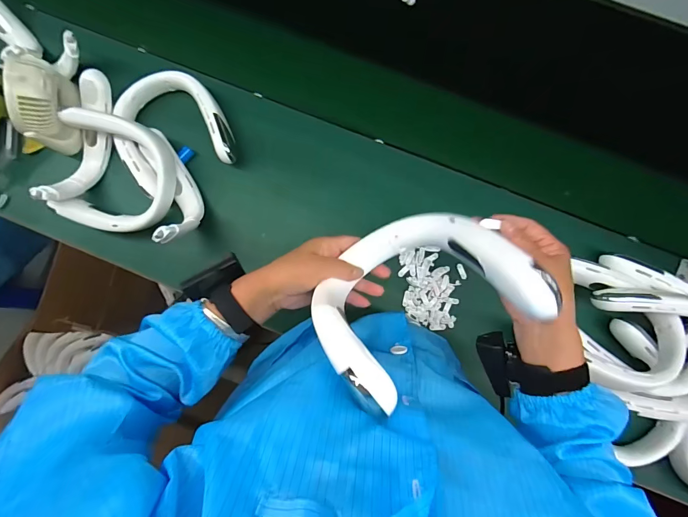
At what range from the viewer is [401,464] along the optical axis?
23.7 centimetres

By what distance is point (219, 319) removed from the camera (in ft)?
1.29

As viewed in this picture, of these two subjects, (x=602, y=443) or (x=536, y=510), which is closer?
(x=536, y=510)

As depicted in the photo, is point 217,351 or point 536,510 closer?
point 536,510

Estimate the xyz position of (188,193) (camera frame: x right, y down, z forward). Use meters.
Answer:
(-0.276, -0.115, 0.644)

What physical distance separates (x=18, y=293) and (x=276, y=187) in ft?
4.10

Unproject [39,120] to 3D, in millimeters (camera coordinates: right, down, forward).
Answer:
(-491, -221, 586)

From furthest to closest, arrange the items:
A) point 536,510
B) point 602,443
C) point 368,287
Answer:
1. point 368,287
2. point 602,443
3. point 536,510

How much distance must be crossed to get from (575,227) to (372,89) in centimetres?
49.6

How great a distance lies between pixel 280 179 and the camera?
0.68m

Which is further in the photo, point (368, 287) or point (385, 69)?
point (385, 69)

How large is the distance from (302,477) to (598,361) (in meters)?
0.52

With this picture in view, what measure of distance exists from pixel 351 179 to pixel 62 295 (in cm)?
75.7

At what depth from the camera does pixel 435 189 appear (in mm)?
673

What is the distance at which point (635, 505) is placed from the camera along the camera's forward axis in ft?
1.05

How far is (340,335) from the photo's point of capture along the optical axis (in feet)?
1.07

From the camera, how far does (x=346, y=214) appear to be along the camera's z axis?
698 mm

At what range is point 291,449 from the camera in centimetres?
23.3

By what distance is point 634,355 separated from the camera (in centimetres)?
61.9

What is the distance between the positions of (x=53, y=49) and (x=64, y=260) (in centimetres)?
45.2

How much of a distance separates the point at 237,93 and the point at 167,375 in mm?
508

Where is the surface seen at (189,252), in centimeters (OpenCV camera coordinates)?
(-29.3, -1.1, 68.9)

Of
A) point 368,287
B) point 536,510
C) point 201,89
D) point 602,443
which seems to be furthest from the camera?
point 201,89
